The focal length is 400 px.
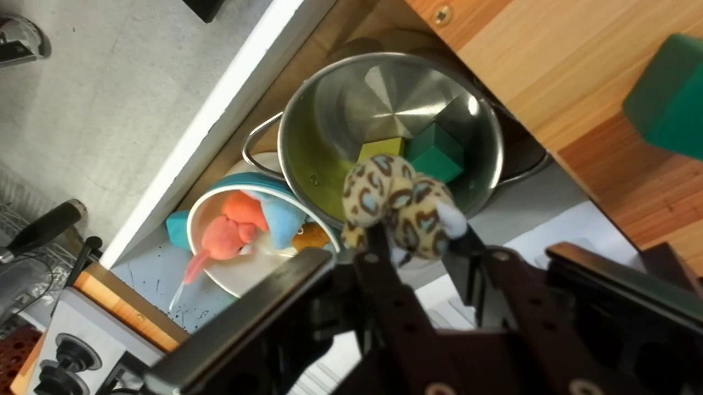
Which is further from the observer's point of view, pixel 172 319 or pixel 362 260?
pixel 172 319

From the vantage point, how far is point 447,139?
0.882 feet

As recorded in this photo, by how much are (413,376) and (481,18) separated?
0.136 metres

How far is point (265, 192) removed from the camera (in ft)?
0.906

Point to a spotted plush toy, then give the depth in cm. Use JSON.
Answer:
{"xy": [425, 233], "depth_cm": 14.5}

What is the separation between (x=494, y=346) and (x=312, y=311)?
49mm

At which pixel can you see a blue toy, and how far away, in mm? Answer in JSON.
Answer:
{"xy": [283, 216], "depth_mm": 295}

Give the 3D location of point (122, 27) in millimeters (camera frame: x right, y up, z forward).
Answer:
(-486, 364, 860)

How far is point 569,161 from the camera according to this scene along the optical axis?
0.171m

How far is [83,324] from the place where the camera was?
1.158ft

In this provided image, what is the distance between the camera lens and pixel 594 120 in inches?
6.34

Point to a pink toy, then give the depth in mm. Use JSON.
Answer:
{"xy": [219, 239], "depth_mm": 320}

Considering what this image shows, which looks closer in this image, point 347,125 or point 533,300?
point 533,300

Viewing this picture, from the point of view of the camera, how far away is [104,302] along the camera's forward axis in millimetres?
349

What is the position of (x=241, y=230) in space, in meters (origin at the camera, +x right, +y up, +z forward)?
(-0.085, -0.025, 0.316)

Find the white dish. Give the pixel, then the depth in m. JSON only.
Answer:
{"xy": [250, 274], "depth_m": 0.365}

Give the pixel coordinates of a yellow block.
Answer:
[381, 147]

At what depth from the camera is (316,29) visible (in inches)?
10.45

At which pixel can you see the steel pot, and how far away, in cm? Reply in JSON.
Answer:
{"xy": [497, 137], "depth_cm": 21.7}

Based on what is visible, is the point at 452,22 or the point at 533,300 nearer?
the point at 533,300

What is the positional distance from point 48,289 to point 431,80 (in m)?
1.358

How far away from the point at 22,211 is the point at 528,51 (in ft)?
5.350

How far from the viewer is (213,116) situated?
245mm
